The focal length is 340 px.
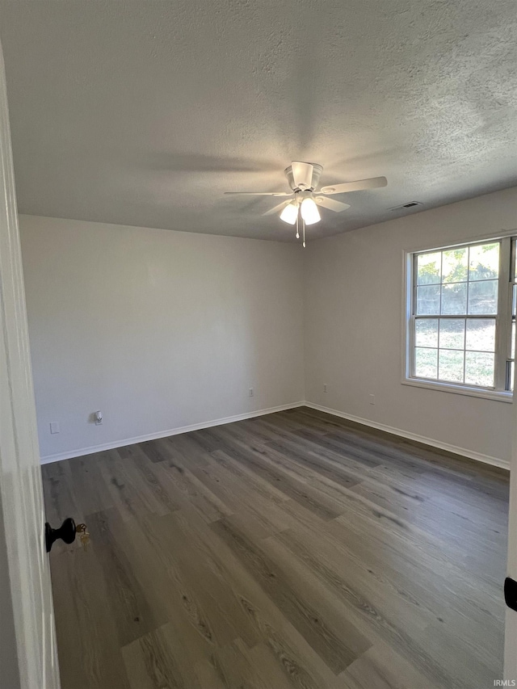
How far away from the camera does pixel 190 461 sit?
3584mm

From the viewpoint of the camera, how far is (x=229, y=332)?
4.79 meters

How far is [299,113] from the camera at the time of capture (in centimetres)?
179

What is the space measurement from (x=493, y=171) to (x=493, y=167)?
0.10 meters

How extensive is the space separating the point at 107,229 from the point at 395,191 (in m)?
3.06

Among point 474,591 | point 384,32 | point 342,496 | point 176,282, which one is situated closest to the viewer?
point 384,32

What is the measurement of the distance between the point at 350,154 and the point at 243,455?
2.99m

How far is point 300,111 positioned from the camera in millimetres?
1773

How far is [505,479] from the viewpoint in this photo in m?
3.03

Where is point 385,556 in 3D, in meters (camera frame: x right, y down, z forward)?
(0.81, 1.34, 2.14)

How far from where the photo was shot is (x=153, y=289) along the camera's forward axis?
416 centimetres

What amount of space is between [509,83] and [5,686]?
8.00 ft

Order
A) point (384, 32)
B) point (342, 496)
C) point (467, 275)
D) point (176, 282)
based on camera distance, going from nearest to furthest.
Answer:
point (384, 32), point (342, 496), point (467, 275), point (176, 282)

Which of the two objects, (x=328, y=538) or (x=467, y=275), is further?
(x=467, y=275)

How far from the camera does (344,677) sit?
1.44 m

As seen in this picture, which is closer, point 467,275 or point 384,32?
point 384,32

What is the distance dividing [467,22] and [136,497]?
354 centimetres

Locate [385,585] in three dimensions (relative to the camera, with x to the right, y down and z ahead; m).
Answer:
(0.72, 1.37, 1.92)

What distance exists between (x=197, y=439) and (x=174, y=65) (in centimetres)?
366

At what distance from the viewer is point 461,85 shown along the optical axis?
160cm

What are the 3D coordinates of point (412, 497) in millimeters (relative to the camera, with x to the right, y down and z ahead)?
(1277, 1274, 2803)

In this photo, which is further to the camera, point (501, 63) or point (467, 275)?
point (467, 275)

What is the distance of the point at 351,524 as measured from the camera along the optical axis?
96.9 inches
